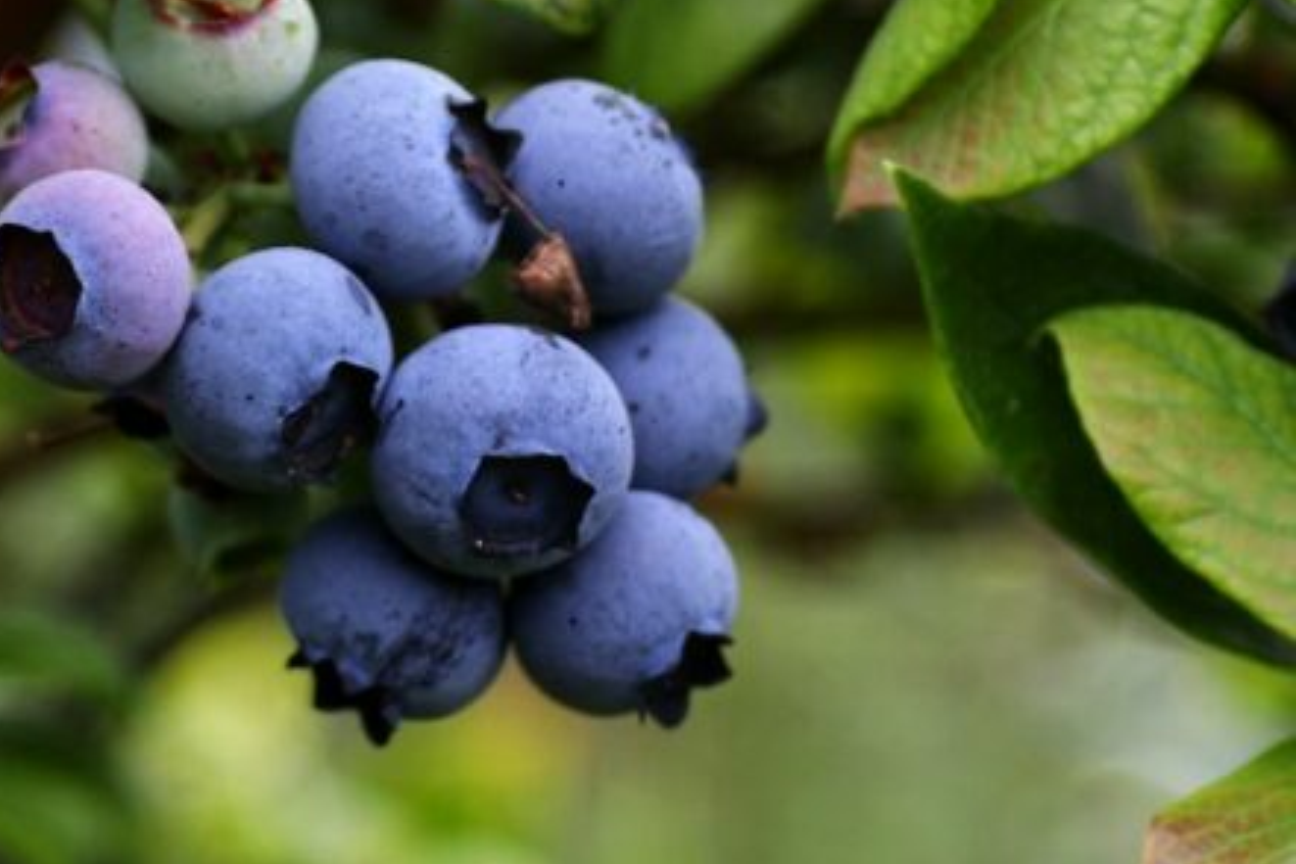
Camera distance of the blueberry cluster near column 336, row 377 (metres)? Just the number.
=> 0.230
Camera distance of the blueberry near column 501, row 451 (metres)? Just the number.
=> 0.229
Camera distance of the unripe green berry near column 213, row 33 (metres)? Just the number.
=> 0.236
